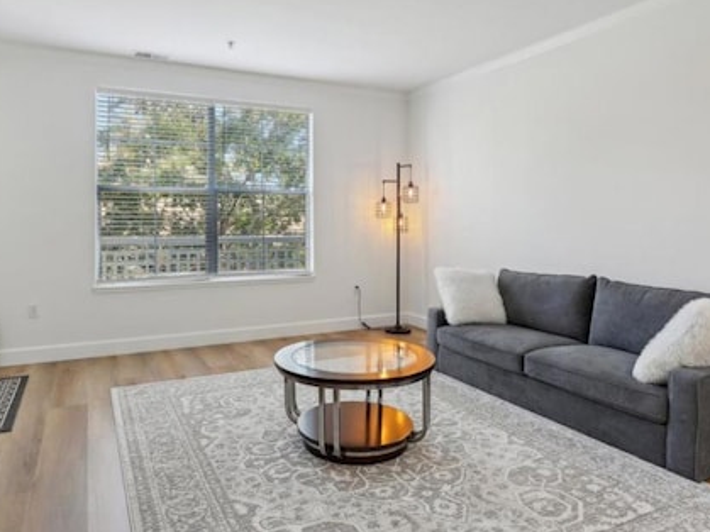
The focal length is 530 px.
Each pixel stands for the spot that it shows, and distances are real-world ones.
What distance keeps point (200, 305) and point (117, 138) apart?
1.73 meters

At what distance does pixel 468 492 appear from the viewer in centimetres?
249

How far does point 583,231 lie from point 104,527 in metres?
3.63

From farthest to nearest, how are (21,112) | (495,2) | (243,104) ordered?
(243,104), (21,112), (495,2)

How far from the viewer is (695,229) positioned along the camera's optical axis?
135 inches

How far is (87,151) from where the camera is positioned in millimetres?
4523

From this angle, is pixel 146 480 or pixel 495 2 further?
pixel 495 2

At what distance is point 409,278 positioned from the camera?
6159mm

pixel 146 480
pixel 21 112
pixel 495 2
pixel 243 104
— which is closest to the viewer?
pixel 146 480

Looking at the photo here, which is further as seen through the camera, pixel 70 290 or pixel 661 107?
pixel 70 290

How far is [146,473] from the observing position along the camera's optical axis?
2.61m

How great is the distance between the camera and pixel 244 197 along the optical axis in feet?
17.5

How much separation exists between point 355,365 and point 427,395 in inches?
16.2

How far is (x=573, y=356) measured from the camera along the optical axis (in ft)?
10.7

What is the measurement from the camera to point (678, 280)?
3.54 m

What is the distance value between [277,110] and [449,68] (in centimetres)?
177

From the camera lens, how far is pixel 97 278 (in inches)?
183

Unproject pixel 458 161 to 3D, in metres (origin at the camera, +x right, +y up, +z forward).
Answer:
(1.02, 1.05, 5.36)

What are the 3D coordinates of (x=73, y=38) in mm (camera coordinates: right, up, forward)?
(-2246, 1818, 4035)

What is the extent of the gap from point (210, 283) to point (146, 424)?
2093mm

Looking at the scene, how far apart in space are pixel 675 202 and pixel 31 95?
16.2 ft

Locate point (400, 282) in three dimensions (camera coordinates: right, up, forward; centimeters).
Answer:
(51, -17, 619)

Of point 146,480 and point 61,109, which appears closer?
point 146,480
